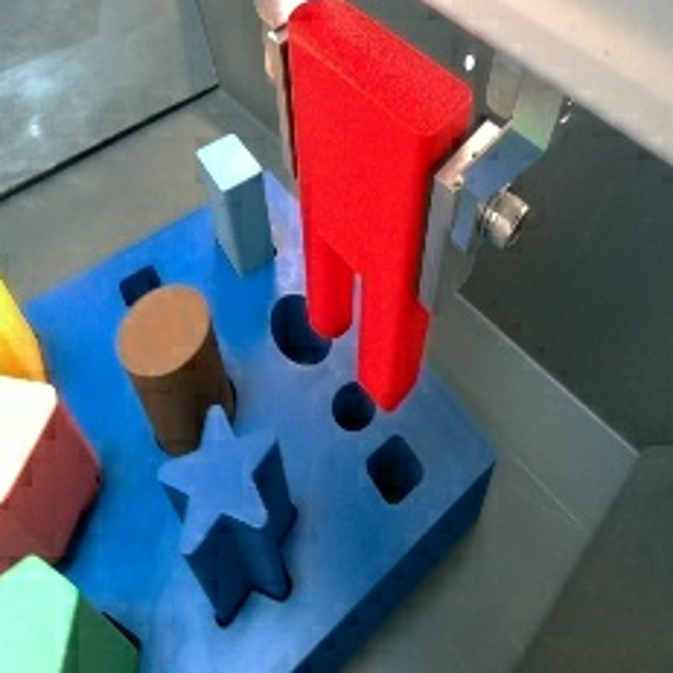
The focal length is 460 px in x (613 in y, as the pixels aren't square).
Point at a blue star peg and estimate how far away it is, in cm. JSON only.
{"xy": [231, 496], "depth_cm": 15.7}
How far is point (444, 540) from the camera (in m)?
0.226
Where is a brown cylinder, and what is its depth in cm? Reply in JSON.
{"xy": [167, 345], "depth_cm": 19.4}
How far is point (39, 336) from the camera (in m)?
0.267
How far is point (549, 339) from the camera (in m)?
0.295
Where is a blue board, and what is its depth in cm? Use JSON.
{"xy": [380, 499], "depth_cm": 20.7}
